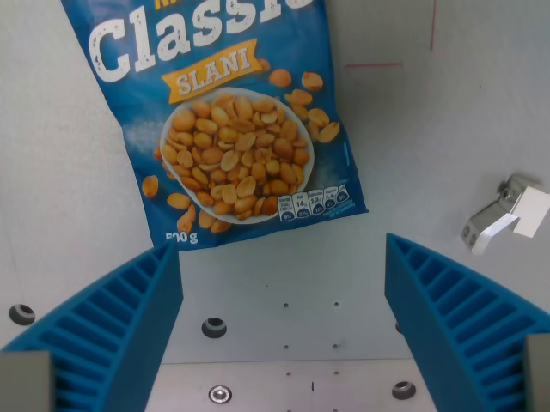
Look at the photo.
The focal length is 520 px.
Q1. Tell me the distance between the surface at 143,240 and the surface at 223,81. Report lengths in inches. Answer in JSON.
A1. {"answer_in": 5.2}

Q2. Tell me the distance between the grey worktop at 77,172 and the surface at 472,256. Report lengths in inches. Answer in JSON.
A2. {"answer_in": 10.5}

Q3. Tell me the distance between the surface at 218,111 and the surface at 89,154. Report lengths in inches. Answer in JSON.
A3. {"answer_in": 3.8}

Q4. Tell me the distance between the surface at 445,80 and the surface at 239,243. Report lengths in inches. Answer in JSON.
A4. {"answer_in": 6.5}

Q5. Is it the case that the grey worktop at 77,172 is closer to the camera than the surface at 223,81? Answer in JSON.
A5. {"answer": false}

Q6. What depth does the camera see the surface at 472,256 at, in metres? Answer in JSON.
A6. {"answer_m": 0.362}

